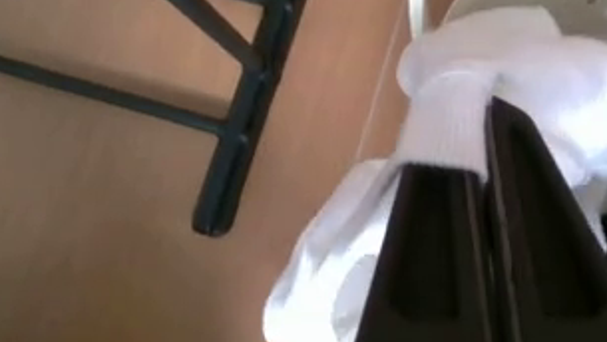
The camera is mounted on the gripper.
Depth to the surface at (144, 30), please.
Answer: 83 centimeters
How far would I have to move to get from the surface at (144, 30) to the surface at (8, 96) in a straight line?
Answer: 18 centimeters
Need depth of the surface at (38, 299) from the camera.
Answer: 83 centimeters
